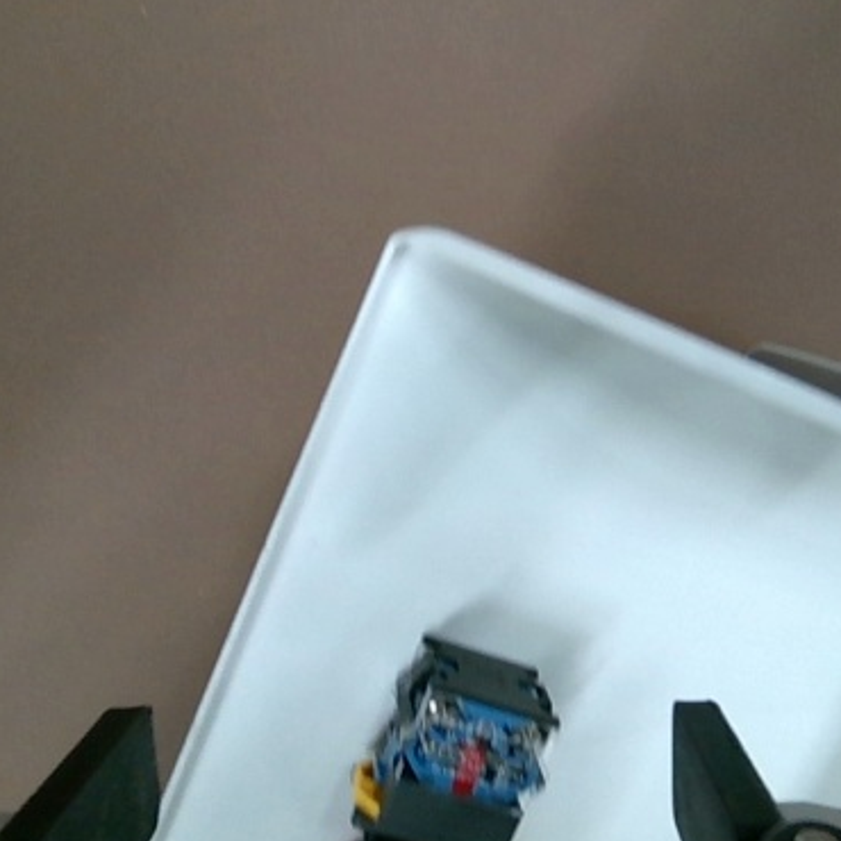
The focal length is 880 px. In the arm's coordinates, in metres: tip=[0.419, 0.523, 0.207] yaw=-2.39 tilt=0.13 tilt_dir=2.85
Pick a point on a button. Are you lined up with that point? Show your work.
Button: at (462, 758)
Where the gripper would land: (410, 583)
Error right in the picture ≈ 0.011 m
Error up in the picture ≈ -0.028 m
Picture right, in the arm's axes = (cos(yaw), sin(yaw)) = (cos(-2.39), sin(-2.39)) = (-0.731, -0.683)
Picture up, in the arm's axes = (-sin(yaw), cos(yaw)) = (0.683, -0.731)
Move = error right × picture right + error up × picture up = 0.011 × (-0.731, -0.683) + (-0.028) × (0.683, -0.731) = (-0.027, 0.013) m
Target = tip + move = (0.419, 0.523) + (-0.027, 0.013) = (0.392, 0.536) m
Length of the move = √((-0.027)² + 0.013²) = 0.030 m
Lined up (within 0.02 m)? 0.030 ≥ 0.02, so no
